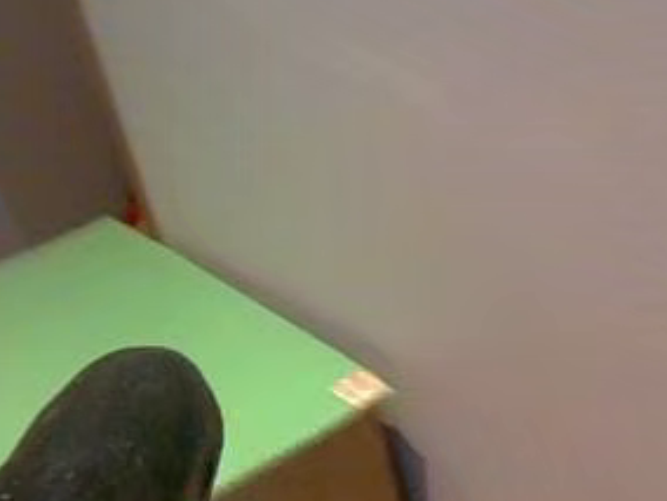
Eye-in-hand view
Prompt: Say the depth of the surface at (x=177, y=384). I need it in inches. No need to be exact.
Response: 4 inches

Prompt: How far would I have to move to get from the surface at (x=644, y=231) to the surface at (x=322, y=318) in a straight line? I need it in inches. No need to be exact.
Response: 14 inches

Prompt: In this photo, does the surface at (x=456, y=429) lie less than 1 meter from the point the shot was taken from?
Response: yes

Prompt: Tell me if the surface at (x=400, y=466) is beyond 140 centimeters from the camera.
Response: no

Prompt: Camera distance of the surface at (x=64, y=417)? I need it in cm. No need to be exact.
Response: 8 centimeters

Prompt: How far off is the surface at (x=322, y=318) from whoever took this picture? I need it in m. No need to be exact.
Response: 0.68 meters

